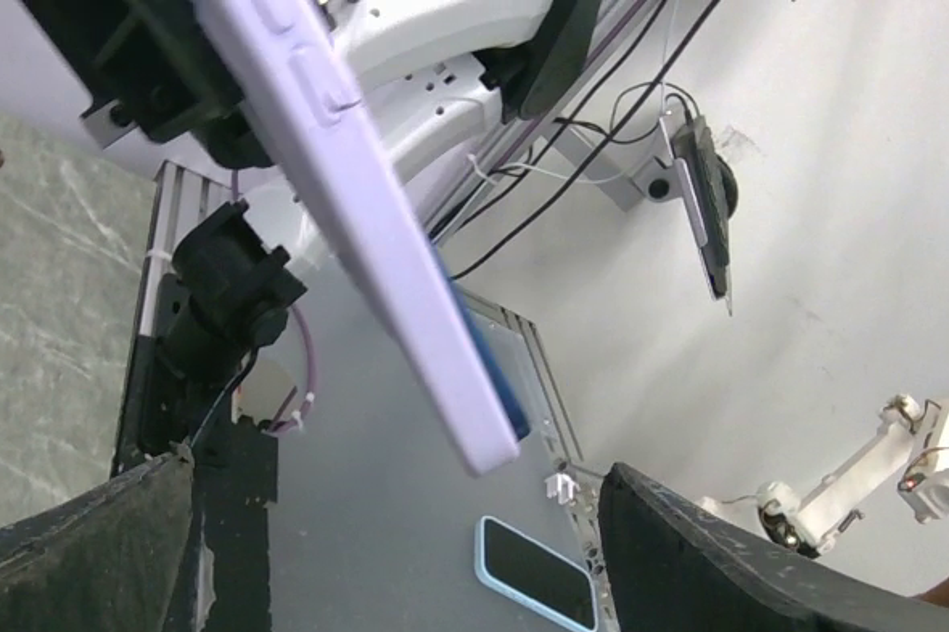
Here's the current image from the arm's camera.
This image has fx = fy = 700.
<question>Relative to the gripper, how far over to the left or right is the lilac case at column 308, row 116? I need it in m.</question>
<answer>0.012 m to the left, roughly.</answer>
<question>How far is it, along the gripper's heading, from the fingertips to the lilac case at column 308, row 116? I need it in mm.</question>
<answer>18 mm.</answer>
